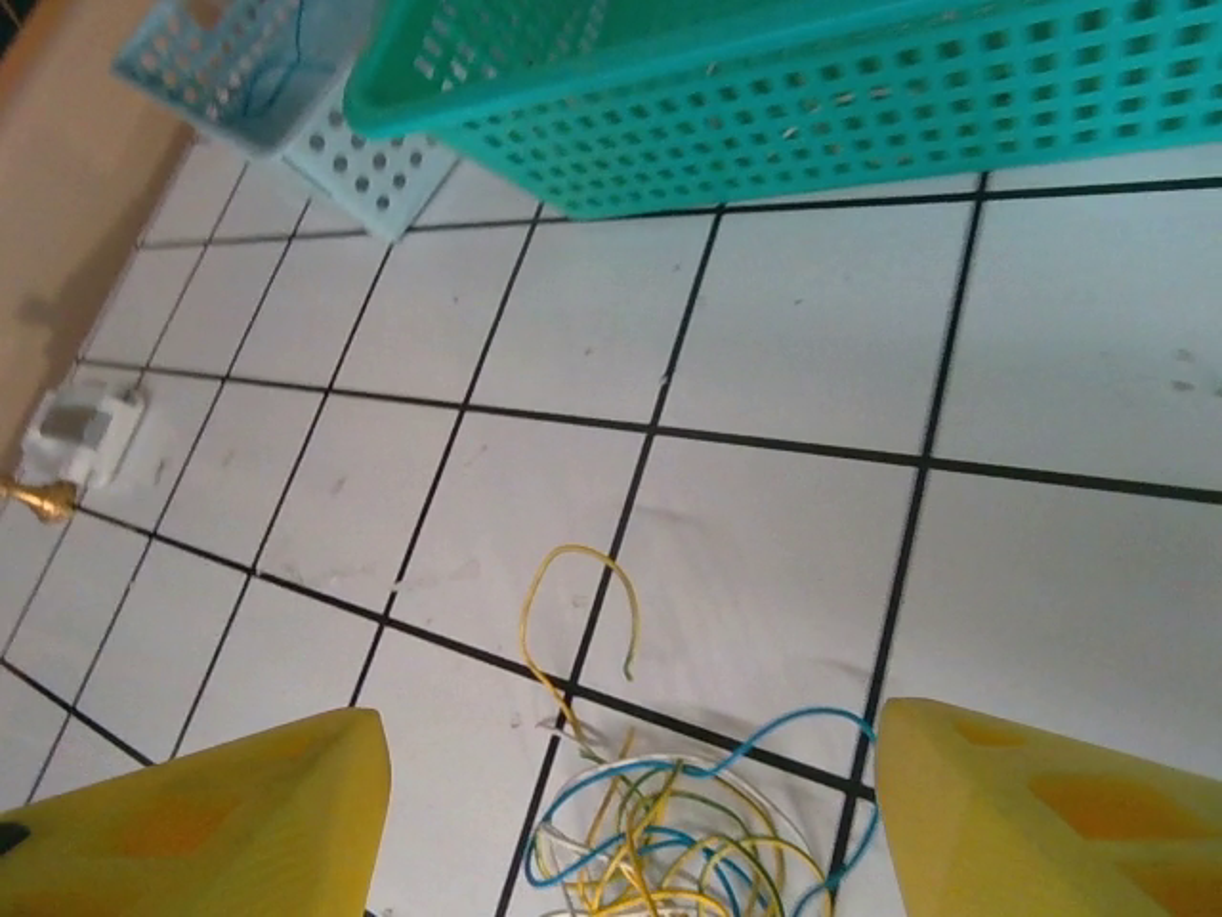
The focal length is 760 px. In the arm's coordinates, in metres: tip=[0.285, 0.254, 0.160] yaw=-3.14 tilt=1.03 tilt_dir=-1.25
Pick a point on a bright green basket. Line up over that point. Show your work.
Bright green basket: pixel (617, 106)
Going straight down, the gripper lands at: (876, 805)
Error right in the image ≈ -0.028 m
Error up in the image ≈ 0.205 m
Image right, in the arm's axes = (cos(yaw), sin(yaw)) = (cos(-3.14), sin(-3.14)) = (-1.000, -0.002)
Image up, in the arm's axes = (-sin(yaw), cos(yaw)) = (0.002, -1.000)
Move = error right · image right + error up · image up = -0.028 · (-1.000, -0.002) + 0.205 · (0.002, -1.000) = (0.028, -0.205) m
Target = tip + move = (0.285, 0.254) + (0.028, -0.205) = (0.313, 0.049) m
Distance to move = √(0.028² + (-0.205)²) = 0.207 m
Already lined up (within 0.02 m)? 0.207 ≥ 0.02, so no
